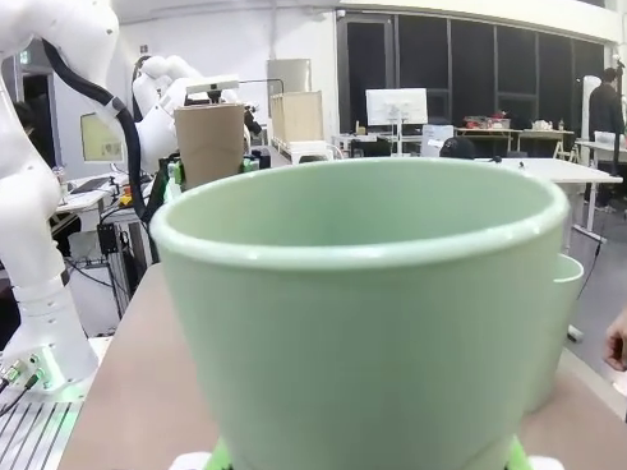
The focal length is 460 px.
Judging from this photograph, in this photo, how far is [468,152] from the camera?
2.121 meters

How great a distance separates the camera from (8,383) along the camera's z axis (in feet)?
2.196

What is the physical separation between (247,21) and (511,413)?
6.074 metres

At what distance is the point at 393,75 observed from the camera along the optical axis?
5.841 meters

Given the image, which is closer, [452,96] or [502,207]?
[502,207]

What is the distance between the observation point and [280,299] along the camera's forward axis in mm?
56

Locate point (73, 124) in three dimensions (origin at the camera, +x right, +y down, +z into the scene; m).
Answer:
(-3.133, -1.487, 5.355)

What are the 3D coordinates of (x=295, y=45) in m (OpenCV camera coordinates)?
(-0.249, -2.434, 5.571)

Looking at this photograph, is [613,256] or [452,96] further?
[452,96]

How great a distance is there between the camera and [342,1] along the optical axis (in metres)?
5.518

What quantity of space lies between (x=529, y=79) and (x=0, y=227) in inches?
275.50

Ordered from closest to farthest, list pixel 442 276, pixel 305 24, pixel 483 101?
pixel 442 276 < pixel 305 24 < pixel 483 101

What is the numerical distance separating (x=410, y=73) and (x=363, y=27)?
0.885 m

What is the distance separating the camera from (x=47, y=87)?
17.874 ft

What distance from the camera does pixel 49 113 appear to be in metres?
5.475

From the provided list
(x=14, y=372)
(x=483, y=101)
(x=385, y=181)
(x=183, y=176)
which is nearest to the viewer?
(x=385, y=181)

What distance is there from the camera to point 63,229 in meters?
2.512

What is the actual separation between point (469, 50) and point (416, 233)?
668.1 cm

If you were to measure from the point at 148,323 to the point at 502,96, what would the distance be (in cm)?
653.8

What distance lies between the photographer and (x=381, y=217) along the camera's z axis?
116 mm

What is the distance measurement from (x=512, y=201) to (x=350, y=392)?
5.5 cm

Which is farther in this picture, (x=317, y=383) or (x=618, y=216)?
(x=618, y=216)

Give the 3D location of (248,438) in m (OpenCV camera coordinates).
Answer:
(-0.011, 0.034, 0.072)
